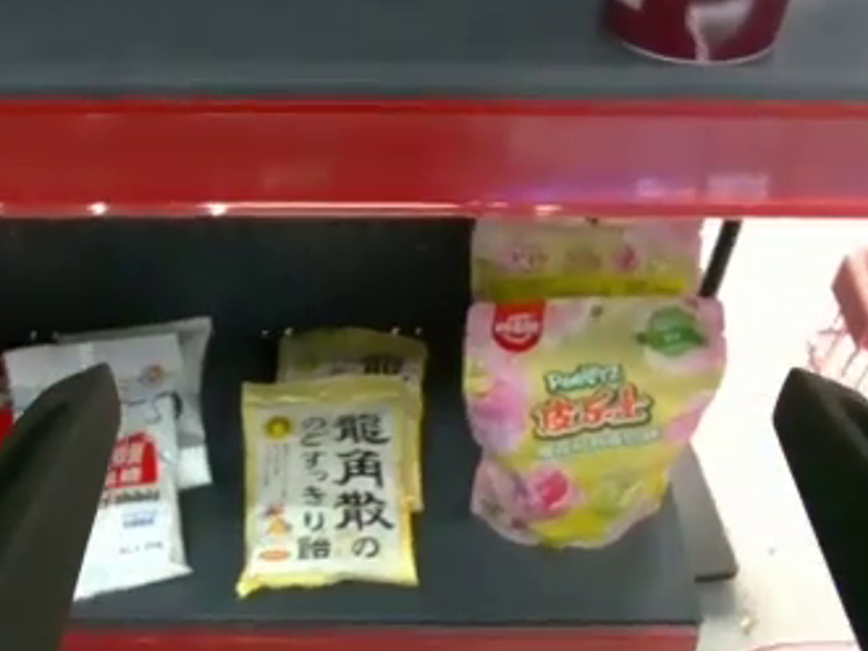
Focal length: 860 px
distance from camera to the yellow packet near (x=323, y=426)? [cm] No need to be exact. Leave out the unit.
69
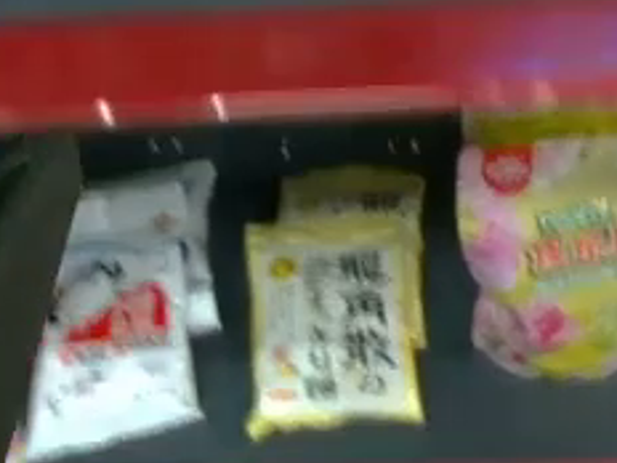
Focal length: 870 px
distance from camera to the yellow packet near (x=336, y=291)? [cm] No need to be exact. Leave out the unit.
72
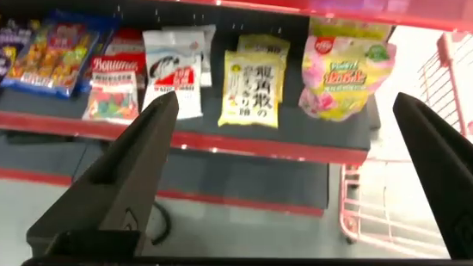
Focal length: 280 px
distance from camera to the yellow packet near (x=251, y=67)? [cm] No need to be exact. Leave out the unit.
66
